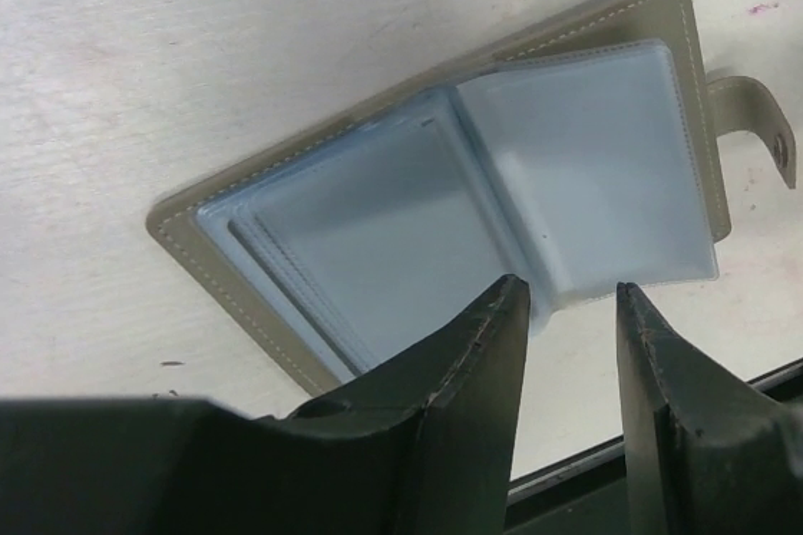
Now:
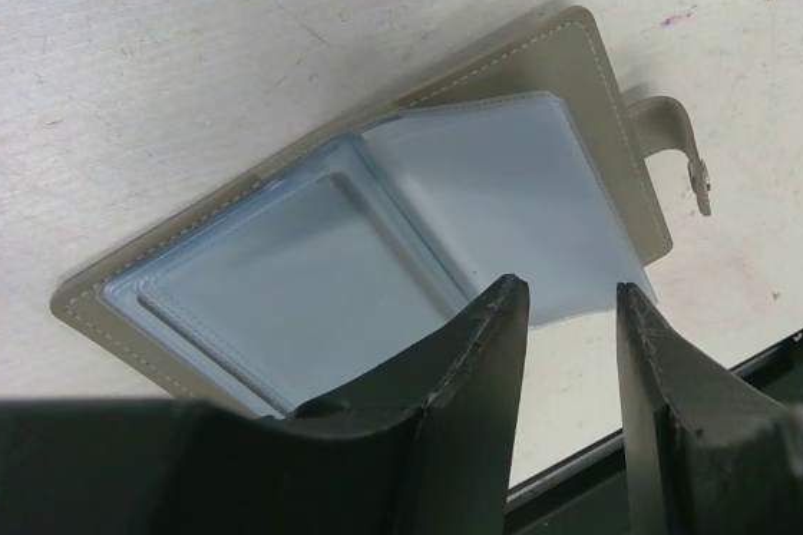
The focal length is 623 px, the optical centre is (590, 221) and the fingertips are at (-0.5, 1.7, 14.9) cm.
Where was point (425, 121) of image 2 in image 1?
[524, 73]
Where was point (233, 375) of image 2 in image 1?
[304, 313]
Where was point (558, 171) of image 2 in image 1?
[651, 130]
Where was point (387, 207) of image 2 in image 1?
[471, 162]
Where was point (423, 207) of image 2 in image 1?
[505, 165]
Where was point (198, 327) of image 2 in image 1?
[279, 260]
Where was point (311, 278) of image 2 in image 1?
[391, 225]
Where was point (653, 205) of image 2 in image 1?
[718, 187]
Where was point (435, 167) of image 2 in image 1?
[526, 122]
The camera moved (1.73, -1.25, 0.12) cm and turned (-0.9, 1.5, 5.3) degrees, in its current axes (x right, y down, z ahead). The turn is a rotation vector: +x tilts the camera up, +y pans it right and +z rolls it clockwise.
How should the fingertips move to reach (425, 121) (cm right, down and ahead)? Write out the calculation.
In image 1: (524, 73)
Lens distortion: small
Without the rotation = (524, 73) rotated by (0.9, -1.5, -5.3) degrees = (493, 70)
Disparity in x = 493 - 425 = 68 px
Pixels from centre = 493 - 590 = -97 px
Depth = (focal length · move right - pixels from centre · move ahead) / disparity = (623 · 1.73 - (-97) · 0.12) / 68 = (1077.79 - (-11.64)) / 68 = 1089.43 / 68 = 16.0 cm
Right of the camera = (x - centre x) · depth / focal length = (425 - 590) · 16.0 / 623 = -4.2 cm
Down from the camera = (y - centre y) · depth / focal length = (121 - 221) · 16.0 / 623 = -2.6 cm
Offset = (right, down, depth) - fingertips = (-4.2, -2.6, 16.0) - (-0.5, 1.7, 14.9) = (-3.7, -4.3, 1.1) cm
Would closing now pinch that exact spot? no
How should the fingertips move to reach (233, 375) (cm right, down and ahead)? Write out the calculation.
In image 1: (304, 313)
Lens distortion: small
Without the rotation = (304, 313) rotated by (0.9, -1.5, -5.3) degrees = (294, 331)
Disparity in x = 294 - 233 = 61 px
Pixels from centre = 294 - 590 = -296 px
Depth = (focal length · move right - pixels from centre · move ahead) / disparity = (623 · 1.73 - (-296) · 0.12) / 61 = (1077.79 - (-35.52)) / 61 = 1113.31 / 61 = 18.3 cm
Right of the camera ≈ -10.6 cm
Down from the camera ≈ 4.6 cm
Offset = (right, down, depth) - fingertips = (-10.6, 4.6, 18.3) - (-0.5, 1.7, 14.9) = (-10.1, 2.9, 3.4) cm
Would closing now pinch that exact spot? no
